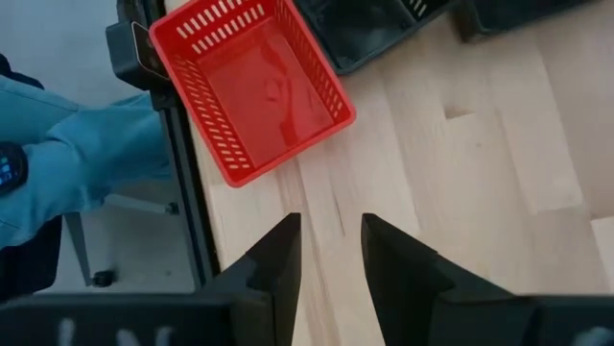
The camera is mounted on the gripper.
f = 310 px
Give a pixel on the red basket, and its distance along the optical axis in mm. (251, 86), 304 mm
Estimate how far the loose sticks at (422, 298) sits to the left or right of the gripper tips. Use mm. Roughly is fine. This photo doesn't show any loose sticks.
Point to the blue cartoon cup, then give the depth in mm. I'd need a view that shows the blue cartoon cup, and this one doesn't.
